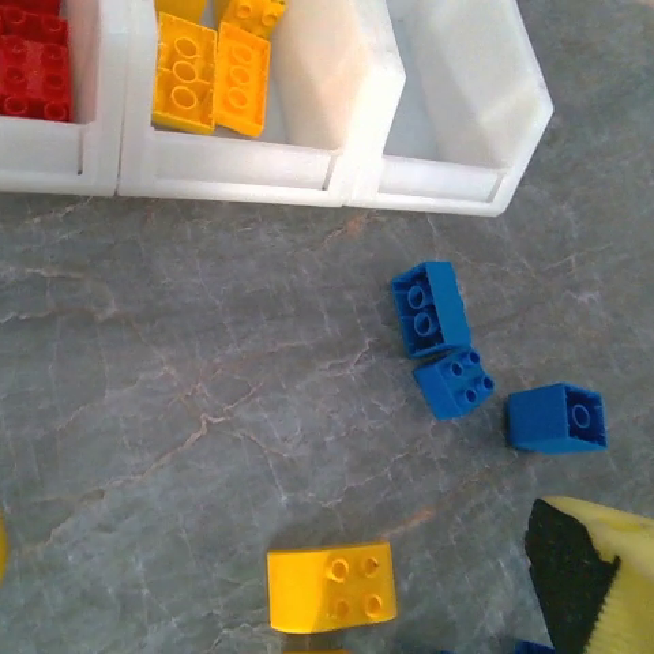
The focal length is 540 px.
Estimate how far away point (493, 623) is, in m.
0.283
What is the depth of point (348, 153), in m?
0.266
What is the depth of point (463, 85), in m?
0.345
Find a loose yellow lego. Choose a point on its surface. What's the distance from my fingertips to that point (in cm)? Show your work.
Where the fingertips would meet: pixel (261, 526), depth ≈ 9.4 cm
Loose yellow lego: pixel (331, 587), depth ≈ 23.2 cm
Ahead = object depth - fingertip depth = 23.2 - 9.4 = 13.8 cm
Right of the fingertips ≈ 3.2 cm
Down from the fingertips ≈ 7.8 cm
Straight-line distance = sqrt(ahead^2 + right^2 + down^2) = sqrt(13.8^2 + 3.2^2 + 7.8^2) = 16.2 cm
